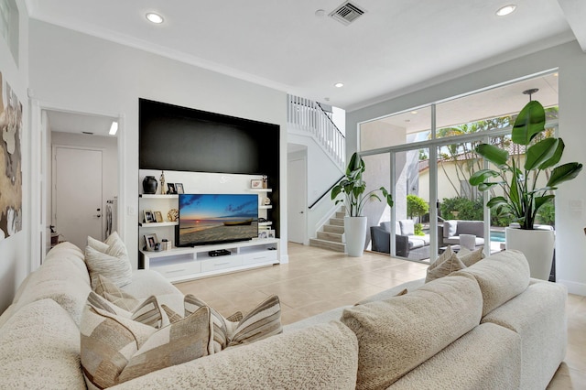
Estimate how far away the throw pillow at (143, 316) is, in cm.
106.6
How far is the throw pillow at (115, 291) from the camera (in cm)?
171.3
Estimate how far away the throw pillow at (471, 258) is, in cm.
193.2
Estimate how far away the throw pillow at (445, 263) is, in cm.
172.9
